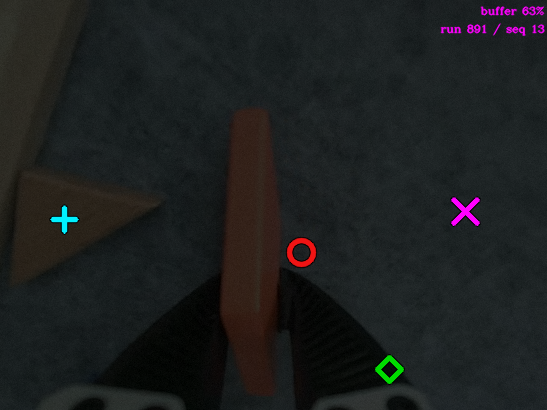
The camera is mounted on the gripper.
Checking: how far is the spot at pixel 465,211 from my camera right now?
5.4 in.
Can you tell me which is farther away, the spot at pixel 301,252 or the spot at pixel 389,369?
The spot at pixel 301,252.
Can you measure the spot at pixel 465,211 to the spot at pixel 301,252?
2.4 in.
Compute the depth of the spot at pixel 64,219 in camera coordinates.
4.8 in.
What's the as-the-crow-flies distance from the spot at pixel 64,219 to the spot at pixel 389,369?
4.1 in.
